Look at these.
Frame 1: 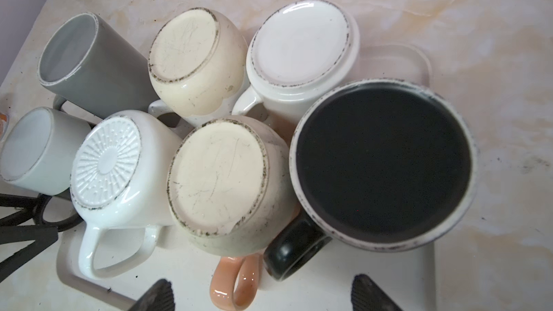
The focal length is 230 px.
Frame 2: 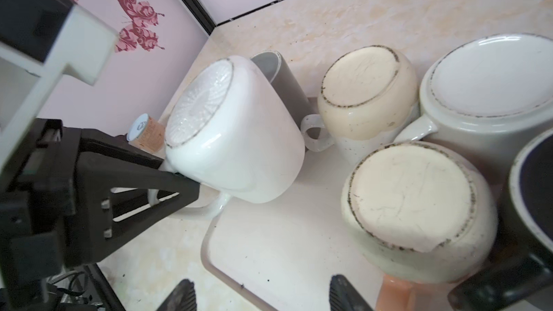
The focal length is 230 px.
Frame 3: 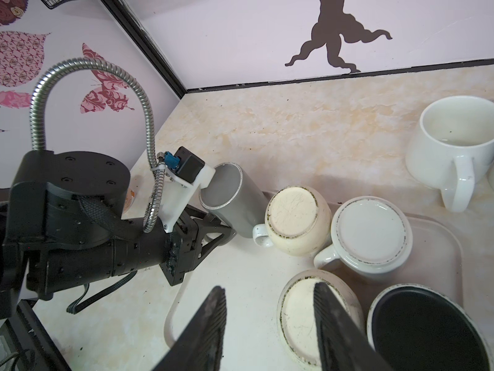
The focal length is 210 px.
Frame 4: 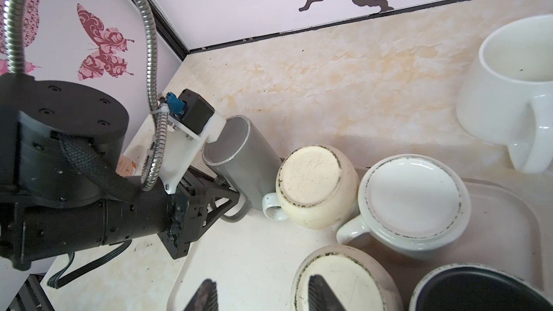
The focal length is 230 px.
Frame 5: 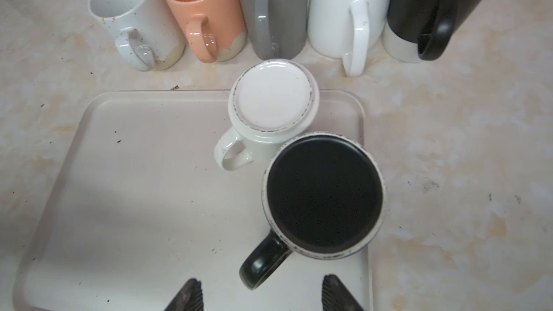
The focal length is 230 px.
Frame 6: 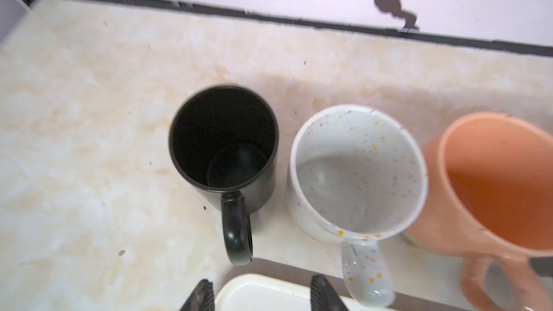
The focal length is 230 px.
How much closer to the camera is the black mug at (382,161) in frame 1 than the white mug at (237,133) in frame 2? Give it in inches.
1.4
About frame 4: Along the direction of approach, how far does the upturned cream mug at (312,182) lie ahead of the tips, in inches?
5.3
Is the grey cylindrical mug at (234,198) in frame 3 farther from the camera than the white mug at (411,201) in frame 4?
Yes
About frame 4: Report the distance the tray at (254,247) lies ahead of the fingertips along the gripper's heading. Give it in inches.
7.0
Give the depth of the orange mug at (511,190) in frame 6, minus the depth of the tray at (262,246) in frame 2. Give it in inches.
-4.0
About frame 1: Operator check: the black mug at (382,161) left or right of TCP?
right
